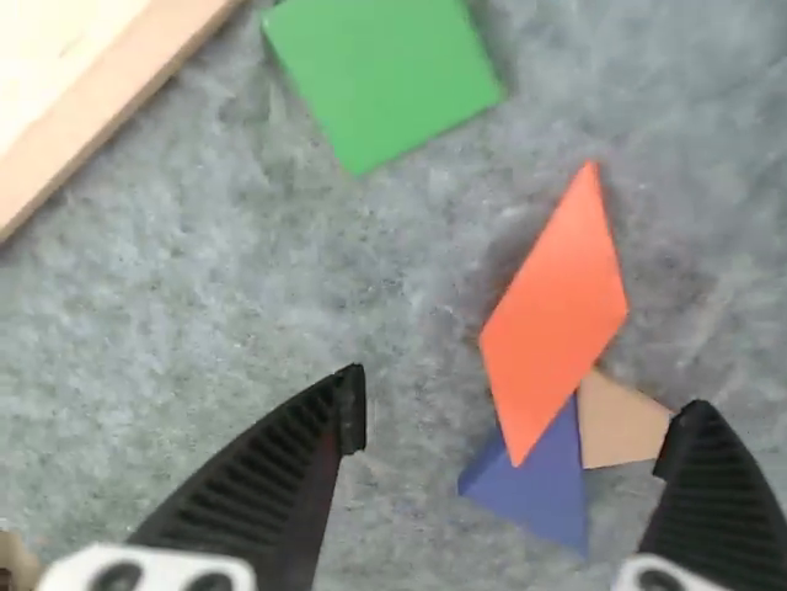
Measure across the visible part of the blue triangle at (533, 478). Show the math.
Real size ≈ 3.6 cm
Edges: (457, 485), (583, 474)
Apparent size = √((583 - 457)² + (485 - 474)²) = 126 px
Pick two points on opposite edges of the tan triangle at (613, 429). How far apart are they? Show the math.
Real size ≈ 2.6 cm
Edges: (594, 468), (634, 389)
Apparent size = √((634 - 594)² + (468 - 389)²) = 89 px
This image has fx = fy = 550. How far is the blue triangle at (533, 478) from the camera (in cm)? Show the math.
Depth = focal length · real size / apparent size = 550 · 3.6 / 126 = 15.7 cm
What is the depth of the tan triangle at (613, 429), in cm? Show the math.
Depth = focal length · real size / apparent size = 550 · 2.6 / 89 = 16.1 cm
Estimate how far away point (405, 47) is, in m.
0.108
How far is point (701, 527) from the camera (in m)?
0.082
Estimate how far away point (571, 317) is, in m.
0.125
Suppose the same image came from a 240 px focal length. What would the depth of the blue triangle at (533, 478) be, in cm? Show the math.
Depth = focal length · real size / apparent size = 240 · 3.6 / 126 = 6.9 cm
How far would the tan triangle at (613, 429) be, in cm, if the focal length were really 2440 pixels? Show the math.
Depth = focal length · real size / apparent size = 2440 · 2.6 / 89 = 71.3 cm
